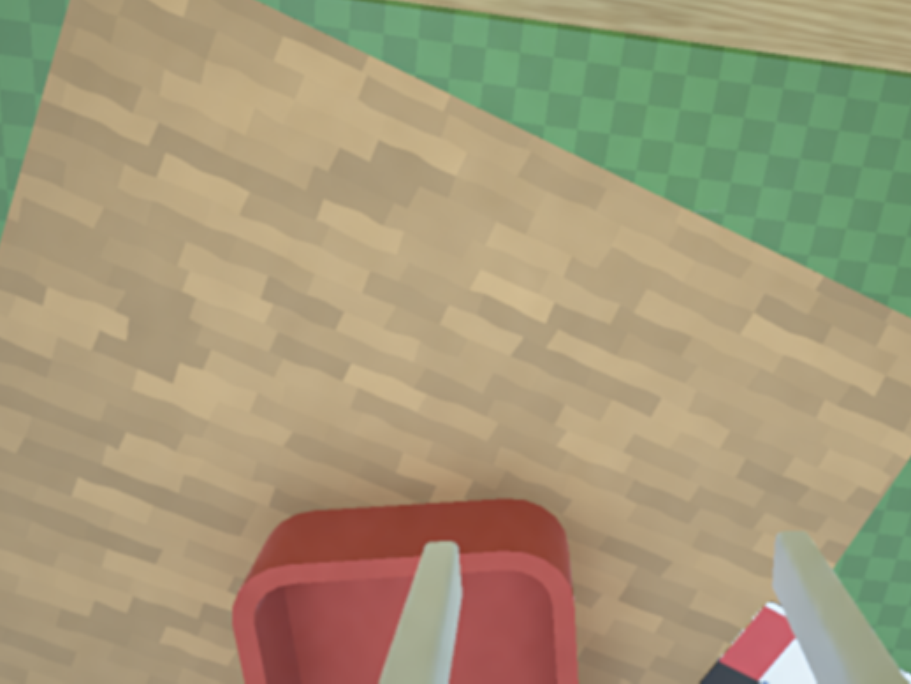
**In the approach direction, what's the distance between the fingertips and pixel column 674, row 287?**
Around 0.141 meters to go.

**Pixel column 30, row 283: offset from the fingertips, in the hand frame?**
The move is 0.195 meters to the left, 0.009 meters up and 0.134 meters forward.

**How much lateral travel brings the tool tip in line with pixel column 674, row 287?**
I'd say 0.036 meters to the right.

